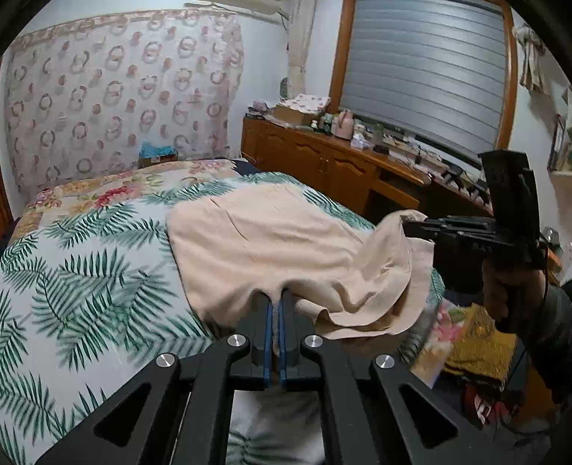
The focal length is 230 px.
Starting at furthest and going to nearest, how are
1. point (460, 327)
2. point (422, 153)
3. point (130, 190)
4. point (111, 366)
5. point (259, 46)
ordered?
point (259, 46)
point (422, 153)
point (130, 190)
point (460, 327)
point (111, 366)

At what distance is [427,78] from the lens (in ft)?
3.659

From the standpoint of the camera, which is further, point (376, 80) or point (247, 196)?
point (376, 80)

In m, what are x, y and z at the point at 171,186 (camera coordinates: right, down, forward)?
(-0.560, -0.230, 1.024)

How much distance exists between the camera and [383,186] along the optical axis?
4.011 ft

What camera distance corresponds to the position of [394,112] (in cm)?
141.7

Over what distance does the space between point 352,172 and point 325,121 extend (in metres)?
0.668

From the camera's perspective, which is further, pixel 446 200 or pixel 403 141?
pixel 403 141

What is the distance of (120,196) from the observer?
874 millimetres

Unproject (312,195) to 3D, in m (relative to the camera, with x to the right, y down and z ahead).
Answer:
(0.055, -0.076, 0.474)

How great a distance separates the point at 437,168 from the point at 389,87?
28.51 inches

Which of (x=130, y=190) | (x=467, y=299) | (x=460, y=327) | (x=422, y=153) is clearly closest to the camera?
(x=460, y=327)

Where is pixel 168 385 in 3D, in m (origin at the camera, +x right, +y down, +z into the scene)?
(-0.036, 0.047, 0.052)

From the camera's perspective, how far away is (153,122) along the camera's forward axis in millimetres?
1545

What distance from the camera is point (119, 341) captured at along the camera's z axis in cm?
15.4

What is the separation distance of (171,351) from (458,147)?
5.639ft

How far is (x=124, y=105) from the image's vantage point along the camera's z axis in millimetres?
1299

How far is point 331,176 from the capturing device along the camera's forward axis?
1.478 meters

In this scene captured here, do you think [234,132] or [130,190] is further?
[234,132]

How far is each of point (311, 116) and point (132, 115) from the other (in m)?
1.469

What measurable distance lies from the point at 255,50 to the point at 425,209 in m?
2.067

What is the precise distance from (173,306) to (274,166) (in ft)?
5.950

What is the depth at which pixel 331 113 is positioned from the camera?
1774mm
